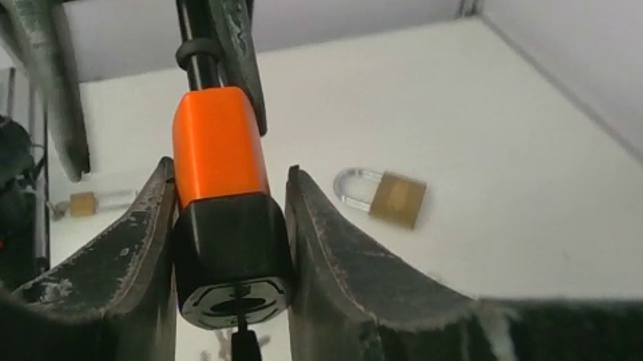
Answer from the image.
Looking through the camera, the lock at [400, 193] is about 25.4 in away.
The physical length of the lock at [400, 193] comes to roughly 4.1 in.
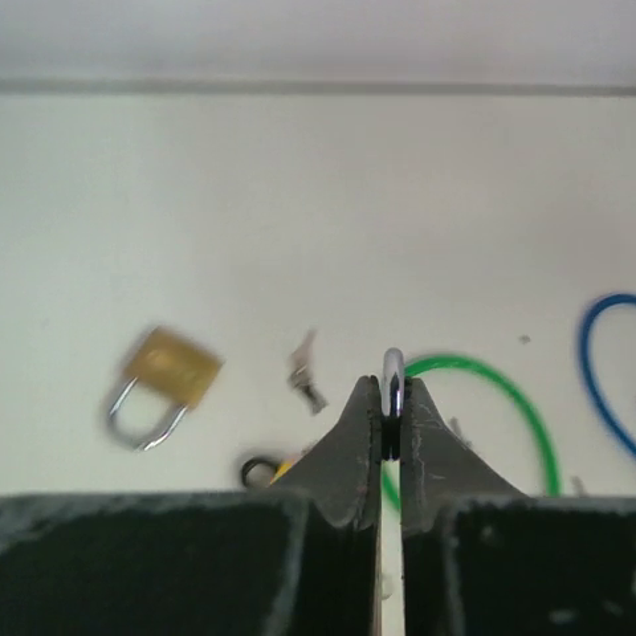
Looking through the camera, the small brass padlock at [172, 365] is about 19.4 in away.
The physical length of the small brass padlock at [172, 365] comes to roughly 3.9 in.
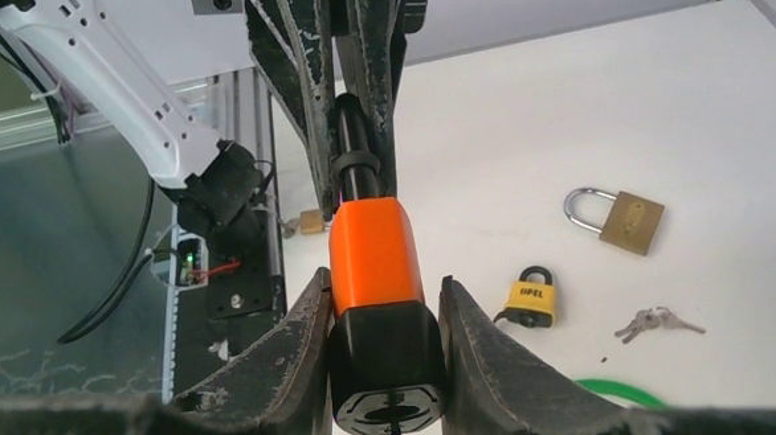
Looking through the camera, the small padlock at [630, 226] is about 23.9 in away.
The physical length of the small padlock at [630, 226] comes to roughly 3.9 in.
